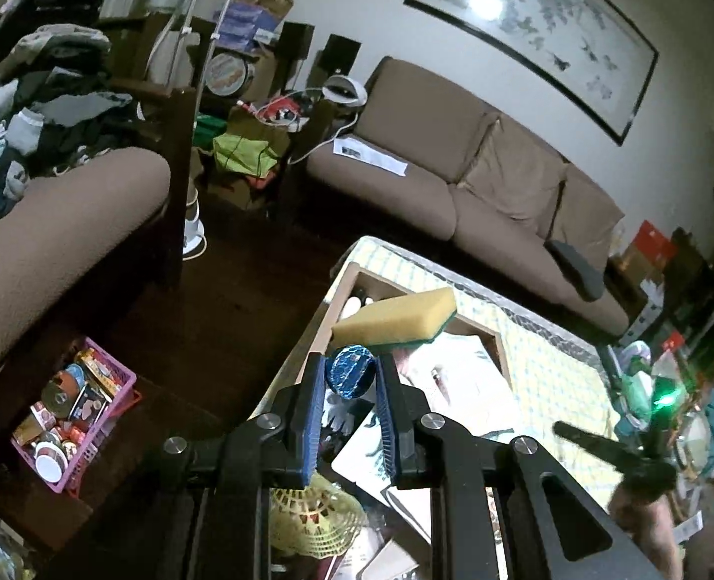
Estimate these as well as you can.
The open wooden tray seen at (x=497, y=339) — depth?
a) 0.06 m b) 0.38 m c) 0.11 m d) 0.20 m
Answer:
b)
How far is the round blue foil-wrapped disc seen at (x=350, y=377) to the spot at (x=260, y=71)?
a) 1.63 m b) 0.98 m c) 0.59 m
Answer:
a)
Determine whether the round blue foil-wrapped disc seen at (x=350, y=377) or the spot at (x=388, y=430) is closer to the camera.
a) the round blue foil-wrapped disc seen at (x=350, y=377) b) the spot at (x=388, y=430)
Answer:
b)
What margin of depth does the spot at (x=227, y=265) have over the spot at (x=93, y=192)?
a) 0.40 m b) 0.61 m
Answer:
b)
What distance separates the spot at (x=285, y=191) from the camera?
a) 1.17 m b) 1.69 m
Answer:
a)
Given the spot at (x=260, y=71) and the spot at (x=427, y=296), return the one farther from the camera.
a) the spot at (x=427, y=296) b) the spot at (x=260, y=71)
Answer:
b)
Find the depth of the spot at (x=233, y=378).
a) 1.06 m b) 0.70 m
Answer:
b)
How far does the spot at (x=388, y=430) sit from the open wooden tray seen at (x=497, y=339)?
a) 0.98 m b) 0.35 m c) 0.59 m d) 1.63 m
Answer:
b)
